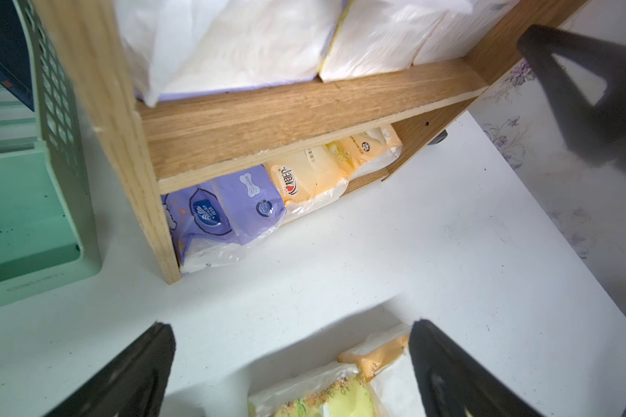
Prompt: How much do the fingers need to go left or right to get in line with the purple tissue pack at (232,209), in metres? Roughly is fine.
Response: 0.05 m left.

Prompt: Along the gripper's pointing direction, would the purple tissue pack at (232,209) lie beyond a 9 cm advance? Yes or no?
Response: Yes.

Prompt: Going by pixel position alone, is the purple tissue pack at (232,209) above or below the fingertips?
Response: Above.

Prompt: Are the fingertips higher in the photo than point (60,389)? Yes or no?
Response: Yes.

